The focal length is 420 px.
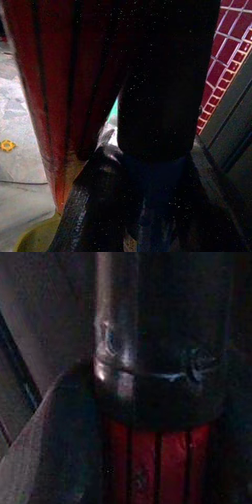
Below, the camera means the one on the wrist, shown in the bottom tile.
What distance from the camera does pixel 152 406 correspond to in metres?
0.065

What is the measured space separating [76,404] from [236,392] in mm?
27

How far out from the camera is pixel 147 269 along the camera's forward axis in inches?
2.38

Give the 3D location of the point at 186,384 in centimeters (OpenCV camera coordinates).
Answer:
(0.9, 0.1, 6.4)

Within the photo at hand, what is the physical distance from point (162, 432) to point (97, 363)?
1.6 cm

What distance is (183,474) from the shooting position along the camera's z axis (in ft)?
0.229

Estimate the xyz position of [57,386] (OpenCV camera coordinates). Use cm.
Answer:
(-1.2, 0.1, 7.3)

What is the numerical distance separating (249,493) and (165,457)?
0.014 meters

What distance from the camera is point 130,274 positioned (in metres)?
0.062

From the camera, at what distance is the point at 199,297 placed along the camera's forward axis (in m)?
0.061

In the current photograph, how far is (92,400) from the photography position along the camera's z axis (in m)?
0.071

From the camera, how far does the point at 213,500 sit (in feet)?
0.235

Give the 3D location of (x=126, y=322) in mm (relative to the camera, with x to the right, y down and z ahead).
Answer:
(0, -9, 64)

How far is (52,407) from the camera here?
0.069 m

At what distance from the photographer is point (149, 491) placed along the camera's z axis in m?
0.072

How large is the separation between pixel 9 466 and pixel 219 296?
41 mm
